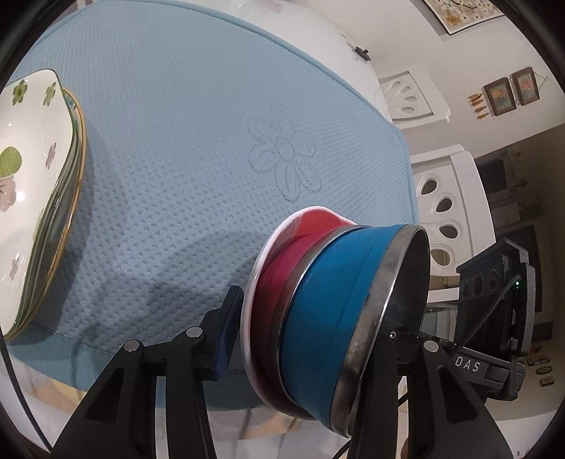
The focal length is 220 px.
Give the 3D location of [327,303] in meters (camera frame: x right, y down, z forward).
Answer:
(0.018, 0.026, 0.078)

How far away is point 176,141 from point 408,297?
213mm

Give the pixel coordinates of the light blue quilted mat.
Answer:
[198,141]

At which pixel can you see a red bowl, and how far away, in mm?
(283, 279), 97 mm

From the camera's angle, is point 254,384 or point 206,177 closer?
point 254,384

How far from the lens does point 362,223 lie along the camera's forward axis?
0.813 ft

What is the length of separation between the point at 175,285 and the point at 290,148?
17.0 centimetres

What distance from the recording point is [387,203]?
292 millimetres

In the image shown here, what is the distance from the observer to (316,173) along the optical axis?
22.4cm

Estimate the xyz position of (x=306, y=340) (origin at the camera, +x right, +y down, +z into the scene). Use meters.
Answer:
(0.010, 0.041, 0.077)

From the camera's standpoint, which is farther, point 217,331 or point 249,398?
point 249,398

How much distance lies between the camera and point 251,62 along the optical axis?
0.21m

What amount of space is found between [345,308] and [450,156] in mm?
545

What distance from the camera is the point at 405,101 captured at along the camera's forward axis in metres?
0.55

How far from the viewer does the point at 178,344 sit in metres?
0.07

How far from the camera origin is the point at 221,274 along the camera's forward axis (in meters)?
0.15

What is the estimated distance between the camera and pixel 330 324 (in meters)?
0.07

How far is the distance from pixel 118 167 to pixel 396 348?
20.0 centimetres

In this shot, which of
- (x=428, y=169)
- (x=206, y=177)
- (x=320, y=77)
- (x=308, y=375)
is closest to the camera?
(x=308, y=375)
